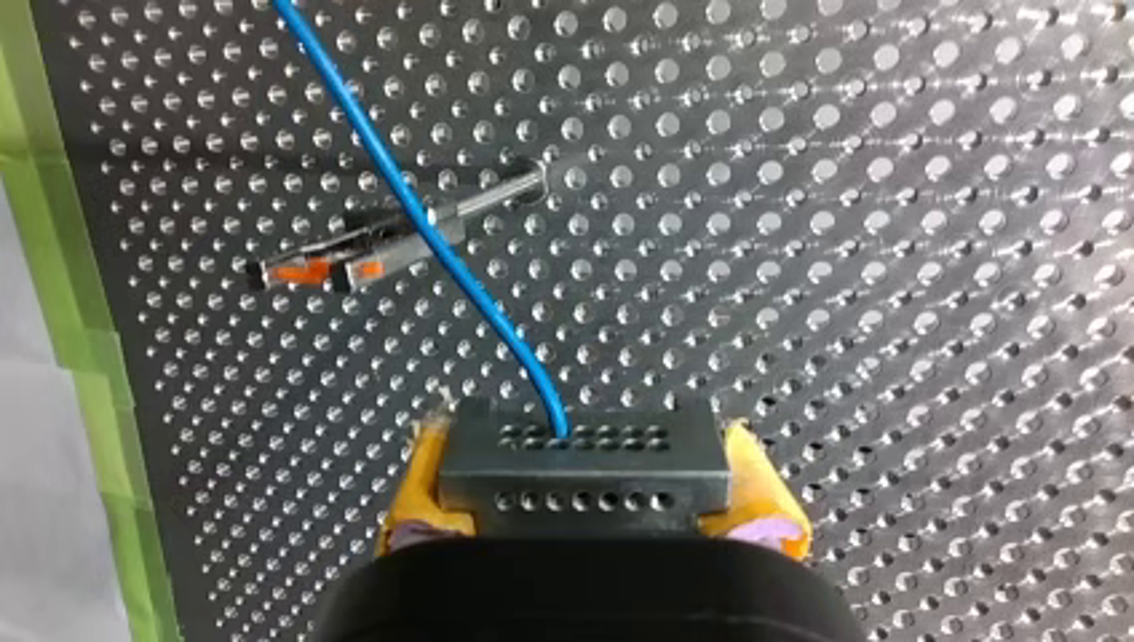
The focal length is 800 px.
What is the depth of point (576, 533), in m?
0.114
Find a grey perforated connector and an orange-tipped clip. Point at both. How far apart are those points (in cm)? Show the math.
Grey perforated connector: at (584, 453), depth ~ 11.6 cm
Orange-tipped clip: at (322, 271), depth ~ 20.2 cm
Difference across the image ~ 7.3 cm
Depth difference = 20.2 - 11.6 = 8.6 cm
Distance = sqrt(difference across the image**2 + depth difference**2) = sqrt(7.3**2 + 8.6**2) = 11.3 cm
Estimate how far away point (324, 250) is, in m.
0.220
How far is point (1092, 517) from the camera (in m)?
0.323
